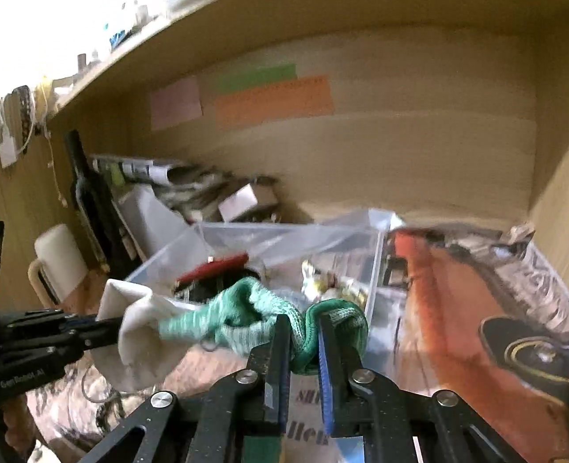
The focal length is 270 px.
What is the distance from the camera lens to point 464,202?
1.160ft

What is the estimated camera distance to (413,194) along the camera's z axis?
38.7 cm

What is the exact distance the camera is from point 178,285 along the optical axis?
32.2cm

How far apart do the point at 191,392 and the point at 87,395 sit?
135mm

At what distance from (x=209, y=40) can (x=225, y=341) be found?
343 mm

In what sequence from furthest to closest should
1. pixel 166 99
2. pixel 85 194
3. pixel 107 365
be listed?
pixel 166 99 → pixel 85 194 → pixel 107 365

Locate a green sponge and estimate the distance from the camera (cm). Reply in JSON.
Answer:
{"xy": [263, 460], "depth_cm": 12.6}

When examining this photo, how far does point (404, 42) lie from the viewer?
0.285 meters

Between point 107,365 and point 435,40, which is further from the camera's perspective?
point 435,40

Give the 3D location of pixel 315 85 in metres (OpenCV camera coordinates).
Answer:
(0.043, -0.223, 0.370)

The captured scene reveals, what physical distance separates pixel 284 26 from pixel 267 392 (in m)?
0.372

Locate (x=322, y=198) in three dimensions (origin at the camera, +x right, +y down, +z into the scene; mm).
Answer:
(64, -56, 453)

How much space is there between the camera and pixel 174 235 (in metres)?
0.422

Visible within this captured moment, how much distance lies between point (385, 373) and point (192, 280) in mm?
214

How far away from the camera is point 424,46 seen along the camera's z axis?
0.275m

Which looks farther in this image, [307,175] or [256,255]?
[307,175]

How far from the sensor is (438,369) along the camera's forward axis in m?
0.190

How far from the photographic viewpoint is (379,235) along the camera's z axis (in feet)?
0.930
